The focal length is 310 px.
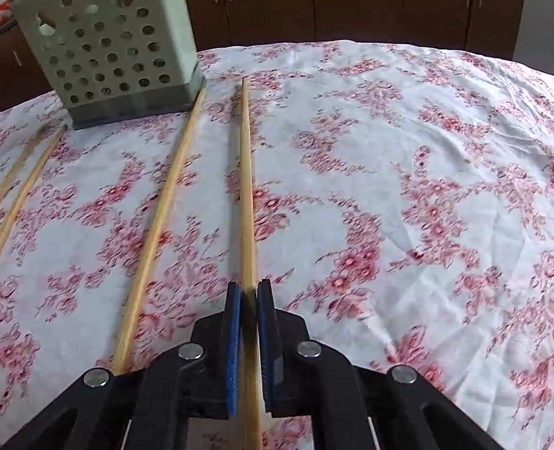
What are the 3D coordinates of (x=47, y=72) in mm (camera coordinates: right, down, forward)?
(-190, -128, 179)

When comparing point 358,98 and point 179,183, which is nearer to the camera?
point 179,183

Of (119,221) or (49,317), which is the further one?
(119,221)

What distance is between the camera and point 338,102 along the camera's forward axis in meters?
0.22

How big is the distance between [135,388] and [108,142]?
204 millimetres

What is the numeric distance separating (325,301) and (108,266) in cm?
11.1

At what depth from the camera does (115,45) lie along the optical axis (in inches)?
6.77

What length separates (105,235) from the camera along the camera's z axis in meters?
0.15

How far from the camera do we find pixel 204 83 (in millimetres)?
247

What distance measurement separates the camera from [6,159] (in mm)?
221

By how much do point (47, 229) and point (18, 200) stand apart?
56 millimetres

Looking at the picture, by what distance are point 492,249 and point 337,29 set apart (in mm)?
1342

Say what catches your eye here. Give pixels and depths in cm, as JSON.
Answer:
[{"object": "perforated holder", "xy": [111, 50], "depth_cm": 17.5}]

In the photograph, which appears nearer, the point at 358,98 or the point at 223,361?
the point at 223,361

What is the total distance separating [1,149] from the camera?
0.23 m

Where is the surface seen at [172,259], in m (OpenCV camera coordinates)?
(-0.051, 0.017, 0.145)

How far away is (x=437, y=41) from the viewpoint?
114.3cm

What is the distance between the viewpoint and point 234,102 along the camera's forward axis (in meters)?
0.23
